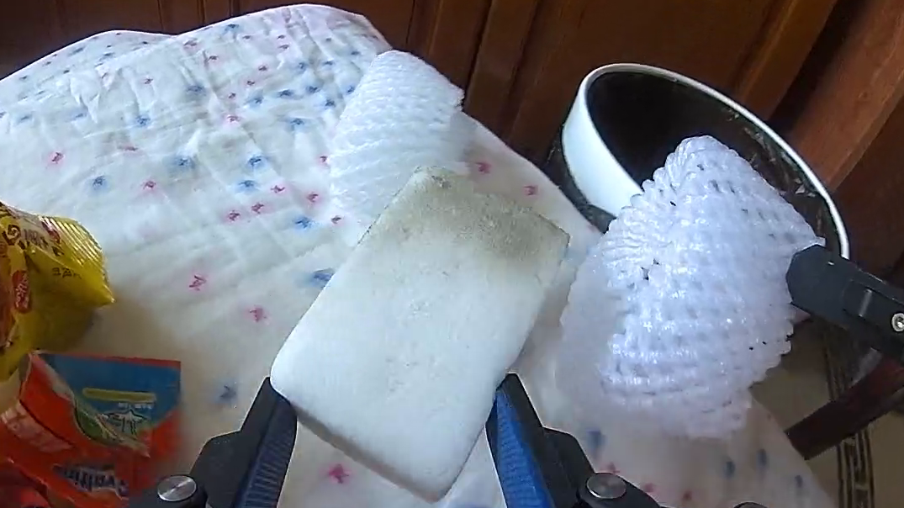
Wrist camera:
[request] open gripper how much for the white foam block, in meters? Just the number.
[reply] 0.047
